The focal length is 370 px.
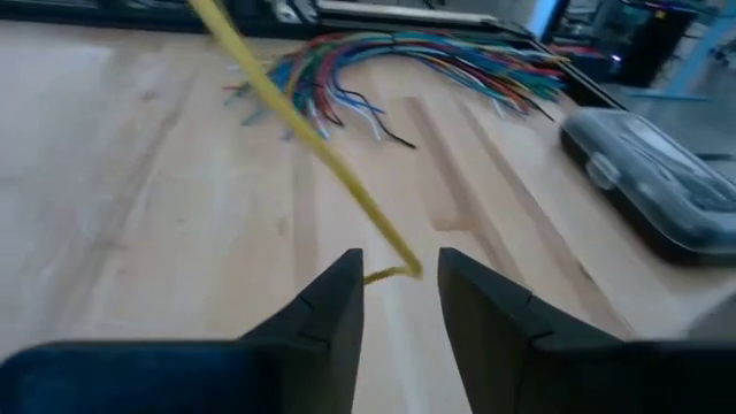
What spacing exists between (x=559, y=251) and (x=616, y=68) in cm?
291.5

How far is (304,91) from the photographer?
1.066ft

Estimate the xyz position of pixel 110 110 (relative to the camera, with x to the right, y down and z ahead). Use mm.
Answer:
(-197, -72, 286)

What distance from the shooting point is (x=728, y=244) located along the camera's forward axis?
22.1 cm

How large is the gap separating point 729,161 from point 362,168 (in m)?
2.544

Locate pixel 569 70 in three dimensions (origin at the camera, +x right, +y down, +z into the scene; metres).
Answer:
(0.229, -0.150, 0.418)

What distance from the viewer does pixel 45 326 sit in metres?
0.159

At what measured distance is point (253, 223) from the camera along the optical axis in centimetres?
21.8

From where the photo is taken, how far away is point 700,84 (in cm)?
270.3

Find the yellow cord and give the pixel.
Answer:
(301, 136)

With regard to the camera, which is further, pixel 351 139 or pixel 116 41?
pixel 116 41

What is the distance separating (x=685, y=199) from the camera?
0.768 ft

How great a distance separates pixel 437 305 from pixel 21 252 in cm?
21.0

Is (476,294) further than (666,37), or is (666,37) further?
(666,37)

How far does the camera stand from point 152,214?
0.699 feet

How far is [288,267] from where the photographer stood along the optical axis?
0.198 metres

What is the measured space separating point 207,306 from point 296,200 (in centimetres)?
8.5

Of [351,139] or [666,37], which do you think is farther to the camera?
[666,37]
